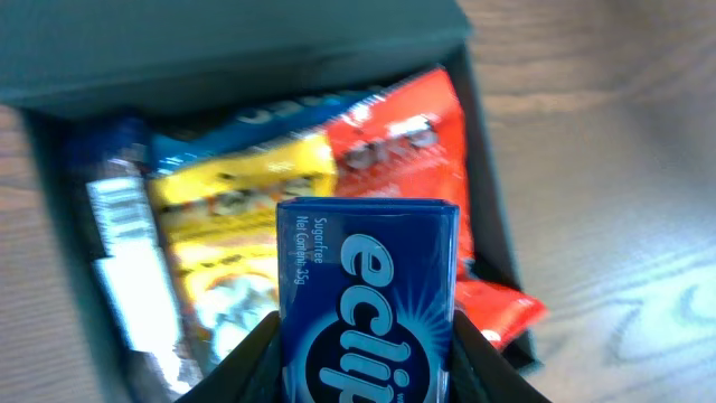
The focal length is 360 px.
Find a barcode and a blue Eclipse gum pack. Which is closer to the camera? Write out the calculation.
Barcode: at (118, 197), depth ≈ 15.4 cm
Blue Eclipse gum pack: at (369, 247), depth ≈ 7.3 cm
Comparison: 7.3 < 15.4
Closer: blue Eclipse gum pack
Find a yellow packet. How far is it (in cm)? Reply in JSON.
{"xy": [215, 199], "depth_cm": 17.9}
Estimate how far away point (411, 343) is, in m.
0.07
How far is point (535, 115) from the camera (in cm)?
29.0
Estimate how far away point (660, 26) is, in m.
0.33
